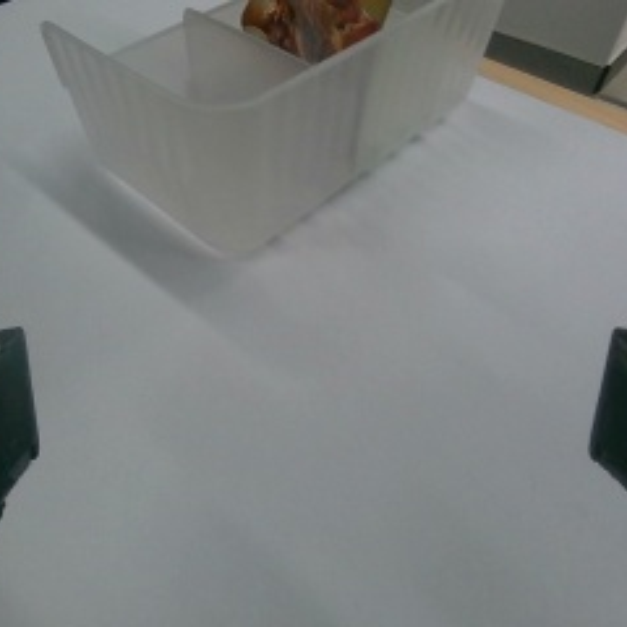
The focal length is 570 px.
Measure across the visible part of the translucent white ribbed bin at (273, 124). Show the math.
True size ≈ 21.9 cm
Edge pixels: (93, 144), (459, 103)
Size in pixels = √((459 − 93)² + (144 − 103)²) = 368 px
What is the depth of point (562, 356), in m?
0.246
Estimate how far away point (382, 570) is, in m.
0.194
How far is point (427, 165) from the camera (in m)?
0.328
